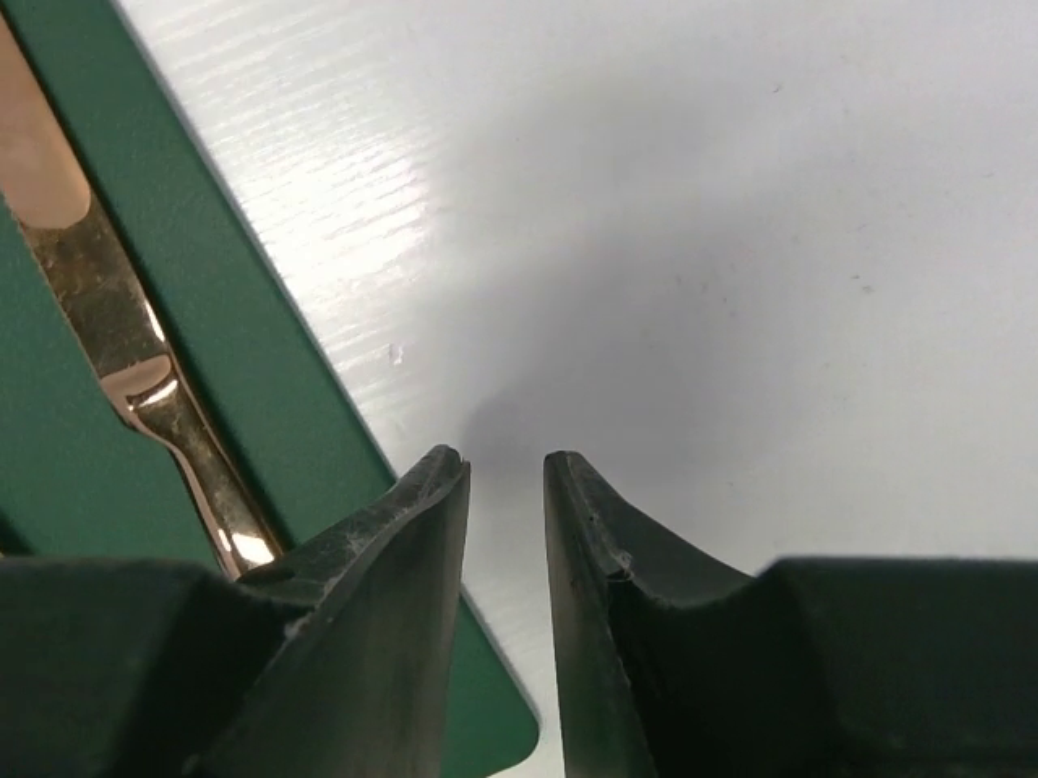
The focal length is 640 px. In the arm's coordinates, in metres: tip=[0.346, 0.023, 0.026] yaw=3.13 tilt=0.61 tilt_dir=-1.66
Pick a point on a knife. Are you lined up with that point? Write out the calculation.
Knife: at (59, 214)
Where the gripper would land if it went straight down: (501, 441)
Error right in the image ~ -0.098 m
Error up in the image ~ 0.057 m
Image right, in the arm's axes = (cos(yaw), sin(yaw)) = (cos(3.13), sin(3.13)) = (-1.000, 0.012)
Image up, in the arm's axes = (-sin(yaw), cos(yaw)) = (-0.012, -1.000)
Move = error right * image right + error up * image up = -0.098 * (-1.000, 0.012) + 0.057 * (-0.012, -1.000) = (0.097, -0.058) m
New position = tip + move = (0.346, 0.023) + (0.097, -0.058) = (0.443, -0.035) m
Length of the move = sqrt(0.097**2 + (-0.058)**2) = 0.113 m
Lined up (within 0.02 m)? 0.113 >= 0.02, so no
